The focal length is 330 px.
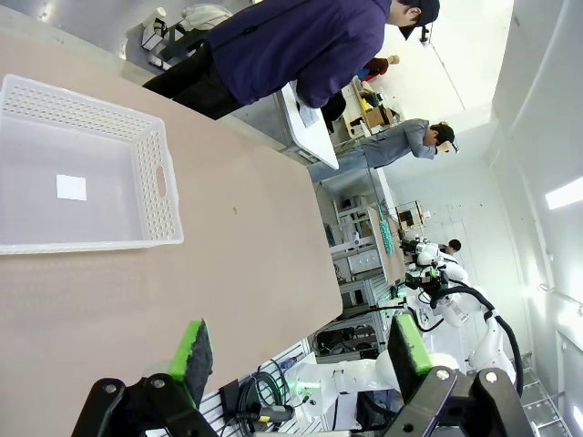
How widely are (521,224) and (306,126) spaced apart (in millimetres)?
4035

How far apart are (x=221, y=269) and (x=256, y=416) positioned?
0.41 meters

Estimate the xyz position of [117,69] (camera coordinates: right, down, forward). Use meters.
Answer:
(-0.990, -0.875, 1.560)

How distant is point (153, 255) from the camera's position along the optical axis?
0.50 metres

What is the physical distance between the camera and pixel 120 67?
159.1cm

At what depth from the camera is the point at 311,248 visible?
1064 mm

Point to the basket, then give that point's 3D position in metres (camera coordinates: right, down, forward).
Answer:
(82,177), at (-0.303, -0.066, 0.411)

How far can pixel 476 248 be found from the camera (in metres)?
4.54

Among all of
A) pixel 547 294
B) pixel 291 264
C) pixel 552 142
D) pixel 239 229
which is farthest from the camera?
pixel 547 294

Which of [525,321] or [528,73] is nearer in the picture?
[528,73]

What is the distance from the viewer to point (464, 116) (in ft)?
14.30

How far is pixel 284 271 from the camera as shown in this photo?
0.87 meters

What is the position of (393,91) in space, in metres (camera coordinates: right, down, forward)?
(1.547, -1.989, 4.564)

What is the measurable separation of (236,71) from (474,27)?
3.66 metres

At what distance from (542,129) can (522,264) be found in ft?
7.42

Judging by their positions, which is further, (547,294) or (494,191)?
(494,191)

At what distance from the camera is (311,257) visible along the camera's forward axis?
105.2 centimetres

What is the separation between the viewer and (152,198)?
501mm
